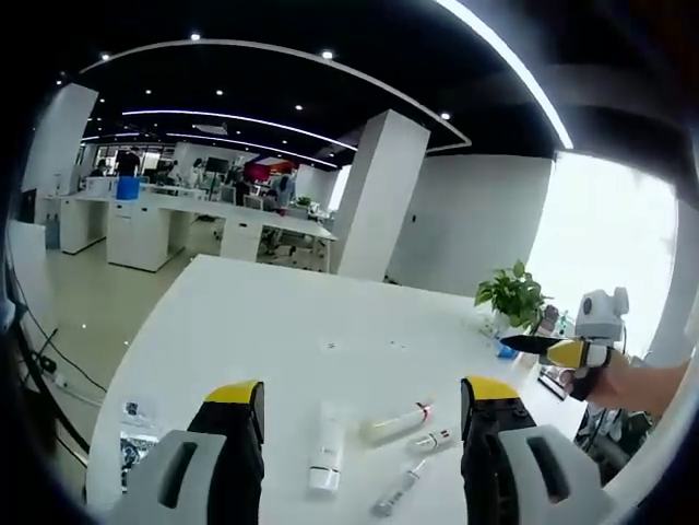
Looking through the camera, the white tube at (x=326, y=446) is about 0.29 m away.
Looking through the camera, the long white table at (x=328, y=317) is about 0.71 m away.
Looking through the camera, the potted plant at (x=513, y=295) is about 0.86 m away.
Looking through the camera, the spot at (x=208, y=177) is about 4.05 m away.
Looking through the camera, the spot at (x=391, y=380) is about 0.50 m away.
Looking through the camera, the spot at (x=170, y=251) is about 2.25 m away.
